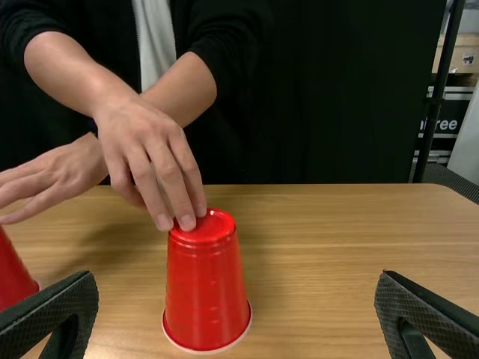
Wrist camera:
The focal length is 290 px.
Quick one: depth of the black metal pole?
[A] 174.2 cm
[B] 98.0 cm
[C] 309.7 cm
B

